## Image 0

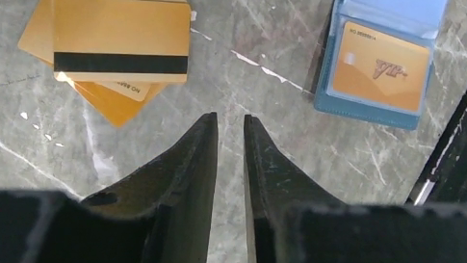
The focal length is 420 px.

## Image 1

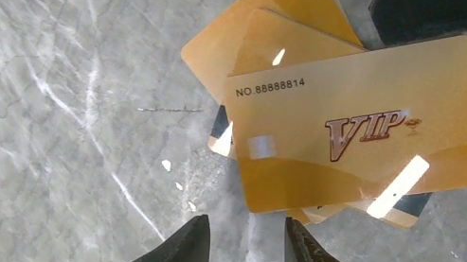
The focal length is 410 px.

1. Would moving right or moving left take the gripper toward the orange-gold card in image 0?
right
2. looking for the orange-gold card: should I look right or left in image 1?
right
